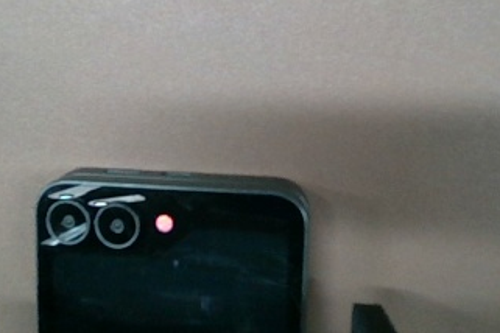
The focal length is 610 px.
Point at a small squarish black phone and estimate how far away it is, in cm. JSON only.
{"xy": [173, 330], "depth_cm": 15.5}
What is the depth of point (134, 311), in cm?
15.5
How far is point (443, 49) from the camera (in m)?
0.15
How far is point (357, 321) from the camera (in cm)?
13.9
